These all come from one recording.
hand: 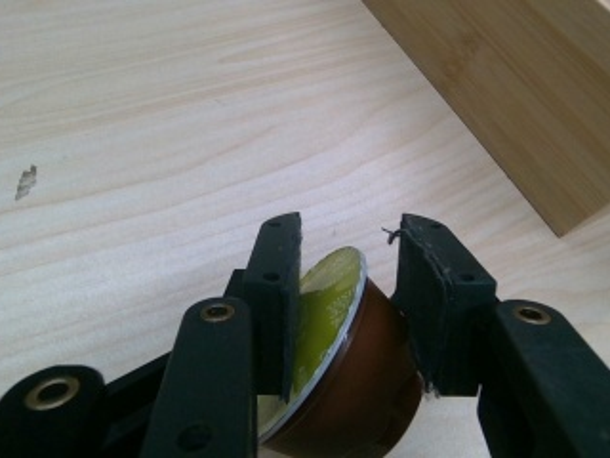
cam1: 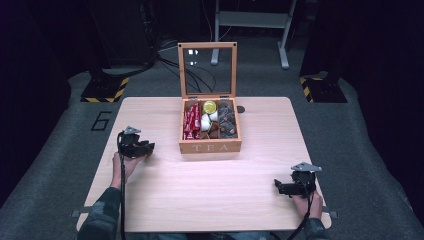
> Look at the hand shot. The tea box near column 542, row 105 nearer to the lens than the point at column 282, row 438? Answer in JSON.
{"estimate": false}
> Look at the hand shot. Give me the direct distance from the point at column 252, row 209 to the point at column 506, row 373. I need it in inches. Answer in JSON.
{"estimate_in": 4.7}
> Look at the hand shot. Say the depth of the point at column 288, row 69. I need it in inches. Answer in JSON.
{"estimate_in": 8.1}
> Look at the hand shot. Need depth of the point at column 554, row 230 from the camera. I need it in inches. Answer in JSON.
{"estimate_in": 6.8}
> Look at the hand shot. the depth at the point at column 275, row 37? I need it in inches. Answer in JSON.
{"estimate_in": 8.5}
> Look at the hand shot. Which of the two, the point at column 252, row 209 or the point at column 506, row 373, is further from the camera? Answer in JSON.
{"estimate": "point at column 252, row 209"}
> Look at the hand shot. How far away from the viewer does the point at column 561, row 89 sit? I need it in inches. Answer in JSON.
{"estimate_in": 5.9}
